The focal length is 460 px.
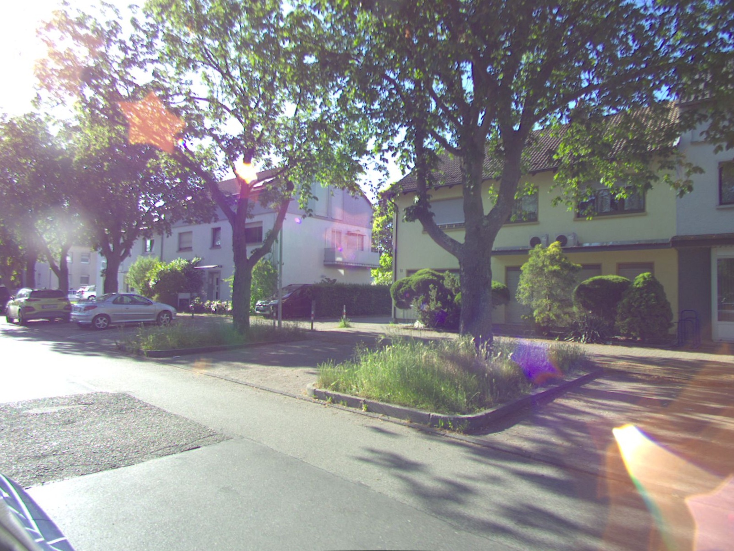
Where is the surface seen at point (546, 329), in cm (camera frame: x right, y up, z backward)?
(591, -174, -1489)

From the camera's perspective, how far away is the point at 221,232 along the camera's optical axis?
3091cm

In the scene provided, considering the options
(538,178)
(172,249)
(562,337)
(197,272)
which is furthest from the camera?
(172,249)

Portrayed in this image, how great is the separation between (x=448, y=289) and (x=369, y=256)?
51.0ft

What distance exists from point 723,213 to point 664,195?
5.51 feet

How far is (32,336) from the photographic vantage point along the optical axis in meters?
16.2

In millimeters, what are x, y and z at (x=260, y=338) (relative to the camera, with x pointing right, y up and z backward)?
(-3141, -1807, -13622)

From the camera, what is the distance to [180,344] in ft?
38.3

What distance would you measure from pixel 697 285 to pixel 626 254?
220cm

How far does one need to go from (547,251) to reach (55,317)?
1998 centimetres

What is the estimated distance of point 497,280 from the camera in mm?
18162

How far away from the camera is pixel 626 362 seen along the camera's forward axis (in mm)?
10132

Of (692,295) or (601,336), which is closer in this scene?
(601,336)

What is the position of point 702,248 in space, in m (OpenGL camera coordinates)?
(9.69, 0.77, -12.91)

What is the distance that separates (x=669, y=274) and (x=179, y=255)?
3082 cm

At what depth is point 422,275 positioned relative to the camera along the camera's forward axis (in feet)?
60.1

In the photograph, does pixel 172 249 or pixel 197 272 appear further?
pixel 172 249

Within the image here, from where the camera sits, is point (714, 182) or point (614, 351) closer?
point (614, 351)

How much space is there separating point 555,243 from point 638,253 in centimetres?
262

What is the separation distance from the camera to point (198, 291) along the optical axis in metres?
32.1

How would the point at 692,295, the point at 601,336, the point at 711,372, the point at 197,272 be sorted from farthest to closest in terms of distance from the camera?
the point at 197,272 → the point at 692,295 → the point at 601,336 → the point at 711,372

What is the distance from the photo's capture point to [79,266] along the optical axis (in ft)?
202

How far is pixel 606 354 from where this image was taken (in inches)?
438
